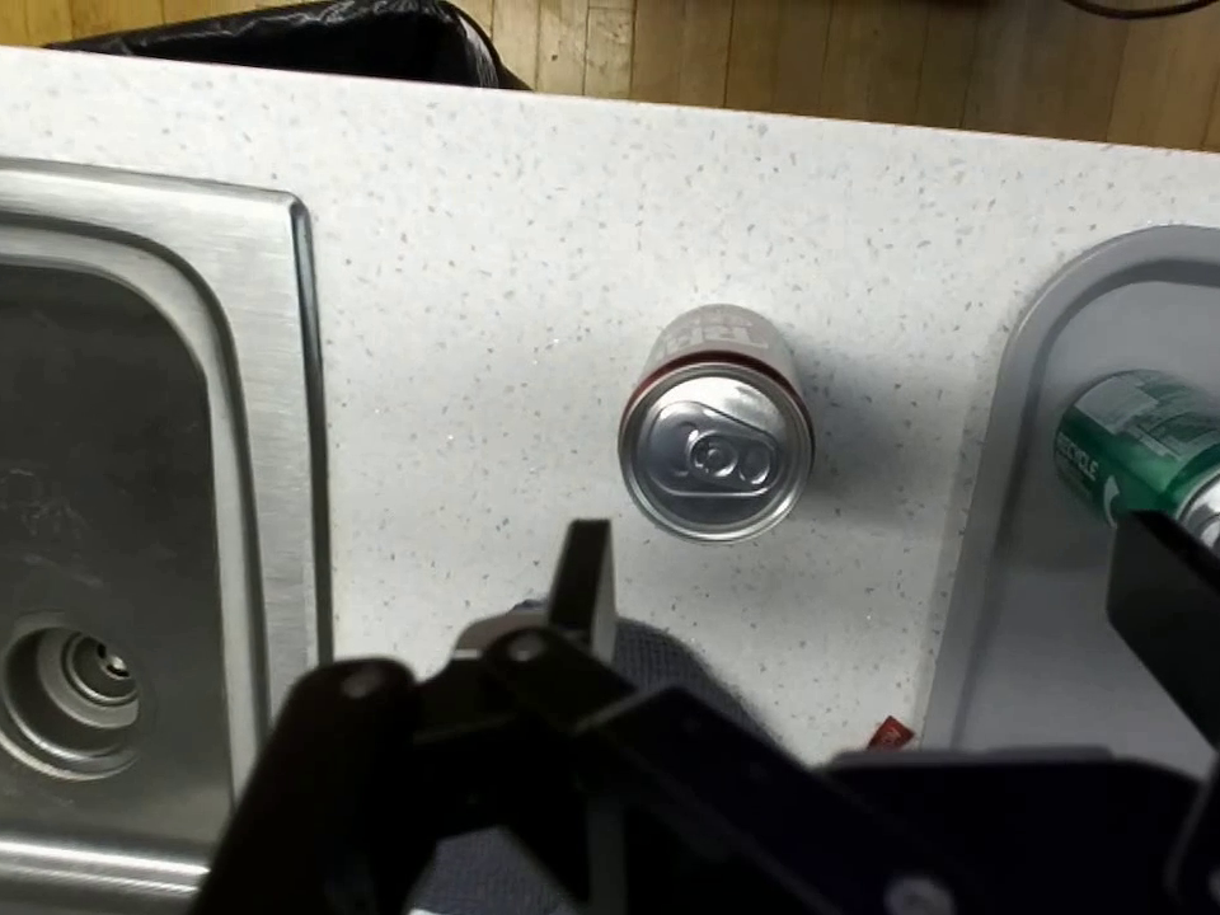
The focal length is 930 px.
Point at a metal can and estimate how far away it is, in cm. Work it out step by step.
Pixel: (716, 436)
Edge pixels: (619, 451), (803, 400)
Apparent size = √((803 − 619)² + (451 − 400)²) = 191 px
Physical size ≈ 5.3 cm
Depth = focal length × physical size / apparent size = 930 × 5.3 / 191 = 25.8 cm
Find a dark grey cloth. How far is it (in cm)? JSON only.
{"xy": [468, 878], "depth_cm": 38.3}
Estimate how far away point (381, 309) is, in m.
0.357
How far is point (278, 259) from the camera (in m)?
0.350
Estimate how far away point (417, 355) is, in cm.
36.1
